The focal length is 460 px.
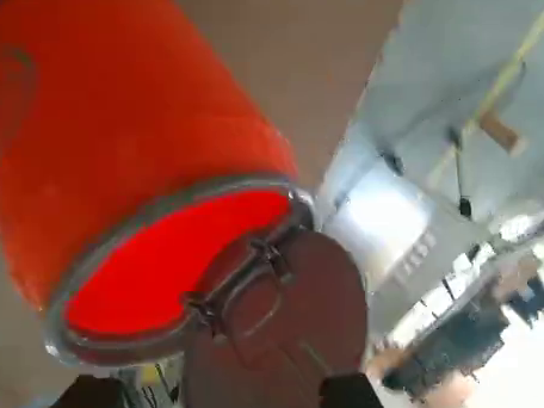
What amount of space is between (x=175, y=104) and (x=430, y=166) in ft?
8.59

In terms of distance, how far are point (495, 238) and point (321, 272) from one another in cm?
225.3

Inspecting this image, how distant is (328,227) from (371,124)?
2.267ft

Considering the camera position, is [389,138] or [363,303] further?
[389,138]

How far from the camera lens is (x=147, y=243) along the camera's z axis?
0.27 metres

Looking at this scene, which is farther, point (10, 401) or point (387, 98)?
point (387, 98)

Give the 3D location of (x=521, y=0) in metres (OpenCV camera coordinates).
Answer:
(1.026, -0.833, 1.991)

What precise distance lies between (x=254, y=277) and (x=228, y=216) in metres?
0.04

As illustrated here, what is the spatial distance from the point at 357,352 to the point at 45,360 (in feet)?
1.80

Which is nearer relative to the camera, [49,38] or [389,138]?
[49,38]

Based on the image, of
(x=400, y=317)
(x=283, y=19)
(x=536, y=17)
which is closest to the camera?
(x=283, y=19)

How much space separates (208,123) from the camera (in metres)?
0.22

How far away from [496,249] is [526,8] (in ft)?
3.43

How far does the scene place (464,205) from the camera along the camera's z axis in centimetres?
236.7

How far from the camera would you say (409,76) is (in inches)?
77.33

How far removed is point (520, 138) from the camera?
2430 millimetres

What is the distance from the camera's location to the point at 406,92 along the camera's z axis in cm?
203.0

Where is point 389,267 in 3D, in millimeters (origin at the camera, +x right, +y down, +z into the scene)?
(707, 388, 2792)

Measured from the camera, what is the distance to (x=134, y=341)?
28.6 centimetres

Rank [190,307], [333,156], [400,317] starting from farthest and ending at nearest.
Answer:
[400,317] → [333,156] → [190,307]

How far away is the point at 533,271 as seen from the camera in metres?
2.17

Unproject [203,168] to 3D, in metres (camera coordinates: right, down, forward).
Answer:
(-0.030, -0.015, 0.203)

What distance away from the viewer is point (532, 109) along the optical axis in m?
2.81
